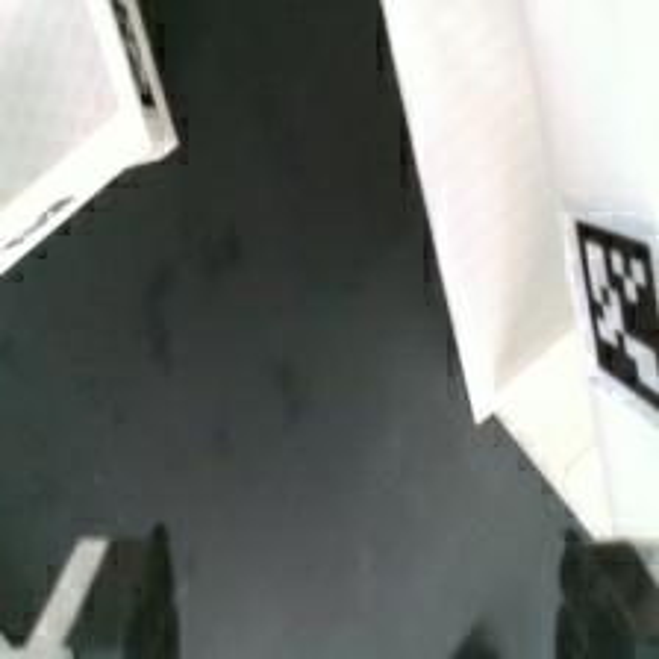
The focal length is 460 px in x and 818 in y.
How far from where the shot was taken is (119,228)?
0.577 ft

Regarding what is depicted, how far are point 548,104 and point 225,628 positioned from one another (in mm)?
172

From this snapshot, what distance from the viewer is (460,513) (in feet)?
0.696

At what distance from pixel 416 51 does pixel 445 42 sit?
0.012m

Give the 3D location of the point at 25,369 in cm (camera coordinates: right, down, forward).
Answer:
(-11.8, 1.0, 17.7)

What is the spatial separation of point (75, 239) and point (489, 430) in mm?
176

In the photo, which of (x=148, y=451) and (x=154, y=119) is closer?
(x=154, y=119)

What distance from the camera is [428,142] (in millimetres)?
188

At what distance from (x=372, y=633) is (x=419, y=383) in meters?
0.069

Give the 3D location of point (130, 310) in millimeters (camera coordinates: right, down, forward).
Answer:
(-79, -3, 180)

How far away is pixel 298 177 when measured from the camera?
0.183 meters

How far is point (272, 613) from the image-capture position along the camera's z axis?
0.671 ft

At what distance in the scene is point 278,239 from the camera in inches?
7.29

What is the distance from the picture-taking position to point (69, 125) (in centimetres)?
16.8

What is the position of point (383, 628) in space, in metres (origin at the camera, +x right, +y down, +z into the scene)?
(0.023, 0.078, 0.214)

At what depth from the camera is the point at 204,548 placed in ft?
0.645

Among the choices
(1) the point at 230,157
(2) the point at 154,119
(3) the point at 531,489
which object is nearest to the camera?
(2) the point at 154,119

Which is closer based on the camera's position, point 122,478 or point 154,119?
point 154,119

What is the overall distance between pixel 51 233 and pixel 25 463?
2.07 inches

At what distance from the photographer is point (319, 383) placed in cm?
19.5

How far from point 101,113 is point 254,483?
9.9cm

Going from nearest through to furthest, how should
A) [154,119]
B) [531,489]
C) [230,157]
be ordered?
[154,119] < [230,157] < [531,489]
